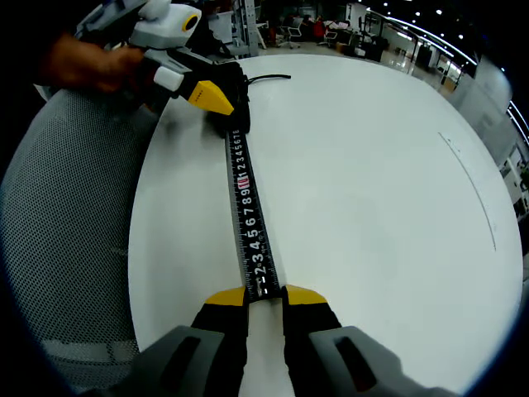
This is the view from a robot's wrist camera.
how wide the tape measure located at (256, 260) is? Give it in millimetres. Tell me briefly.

Side to side, the width of the tape measure located at (256, 260) is about 24 millimetres.

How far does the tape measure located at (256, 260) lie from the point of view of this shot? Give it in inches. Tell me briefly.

The tape measure located at (256, 260) has a depth from the camera of 4.8 inches.

